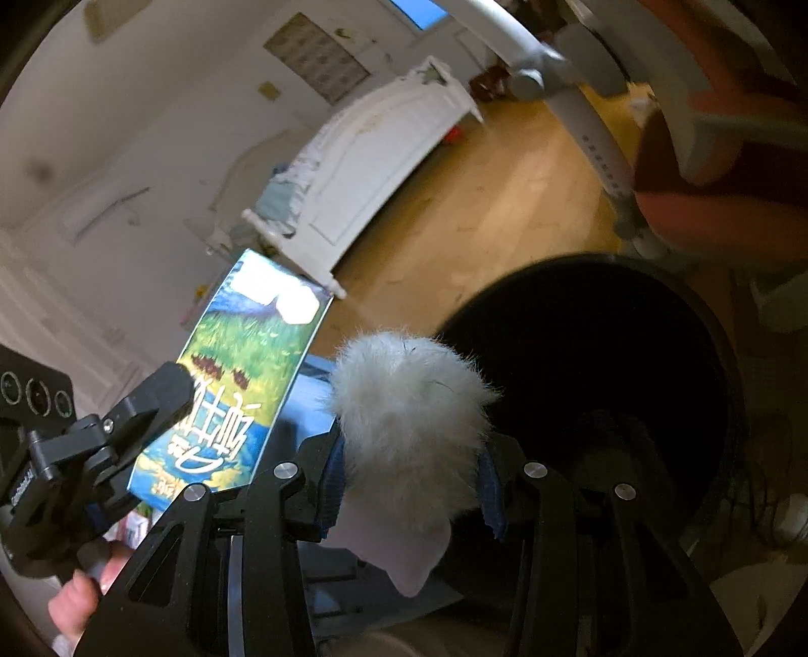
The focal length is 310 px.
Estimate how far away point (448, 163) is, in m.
1.840
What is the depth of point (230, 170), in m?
2.720
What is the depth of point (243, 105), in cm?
257.3
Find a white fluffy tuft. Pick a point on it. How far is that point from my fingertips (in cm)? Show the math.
Where the fingertips would meet: pixel (408, 423), depth: about 12.9 cm
White fluffy tuft: pixel (408, 402), depth: about 9.5 cm
Forward = object depth - fingertip depth = 9.5 - 12.9 = -3.4 cm
Right of the fingertips: about 0.0 cm
Down from the fingertips: about -1.7 cm
Straight-line distance = sqrt(forward^2 + right^2 + down^2) = sqrt((-3.4)^2 + 0.0^2 + (-1.7)^2) = 3.8 cm
